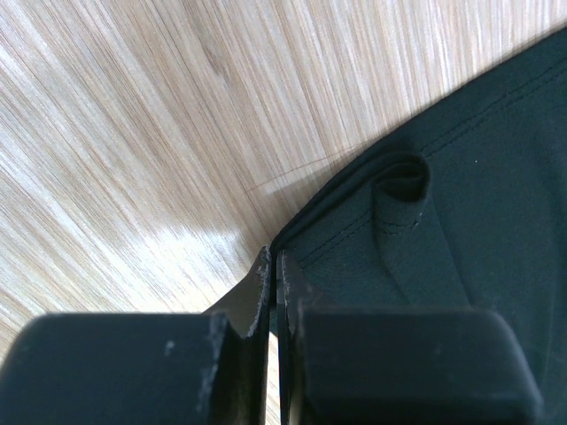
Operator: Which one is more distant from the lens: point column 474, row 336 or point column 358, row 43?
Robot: Point column 358, row 43.
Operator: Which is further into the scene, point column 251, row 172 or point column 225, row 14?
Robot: Point column 251, row 172.
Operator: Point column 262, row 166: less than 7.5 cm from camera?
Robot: No.
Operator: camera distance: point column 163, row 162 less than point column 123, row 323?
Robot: No.
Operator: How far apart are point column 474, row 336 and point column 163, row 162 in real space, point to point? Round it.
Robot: Approx. 12 cm.
